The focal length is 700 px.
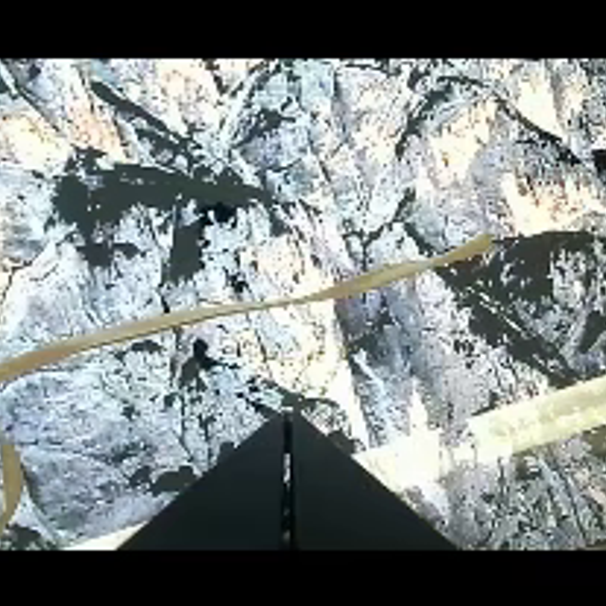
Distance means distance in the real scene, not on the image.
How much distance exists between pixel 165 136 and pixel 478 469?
0.250 metres

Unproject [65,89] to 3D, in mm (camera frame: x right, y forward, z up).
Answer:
(-121, 358, 110)

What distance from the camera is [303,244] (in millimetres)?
378

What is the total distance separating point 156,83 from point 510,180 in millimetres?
199

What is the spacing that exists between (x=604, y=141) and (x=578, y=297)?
8.8 centimetres

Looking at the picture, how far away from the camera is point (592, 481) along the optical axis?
16.00 inches

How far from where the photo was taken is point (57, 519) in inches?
14.17

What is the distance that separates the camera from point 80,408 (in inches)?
14.19

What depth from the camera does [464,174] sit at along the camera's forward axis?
1.284 ft

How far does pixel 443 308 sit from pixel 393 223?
0.055 metres

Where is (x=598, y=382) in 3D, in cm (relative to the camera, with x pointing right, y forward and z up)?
(16.9, 40.7, -4.5)

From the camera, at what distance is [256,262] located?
37.4cm

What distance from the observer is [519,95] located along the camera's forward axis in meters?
0.394

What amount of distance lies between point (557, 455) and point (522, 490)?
29 millimetres

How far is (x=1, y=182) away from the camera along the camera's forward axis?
1.160 ft

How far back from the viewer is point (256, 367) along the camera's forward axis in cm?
37.4

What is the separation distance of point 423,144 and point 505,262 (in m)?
0.080

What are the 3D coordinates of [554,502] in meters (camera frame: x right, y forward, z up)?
(0.143, 0.403, -0.113)
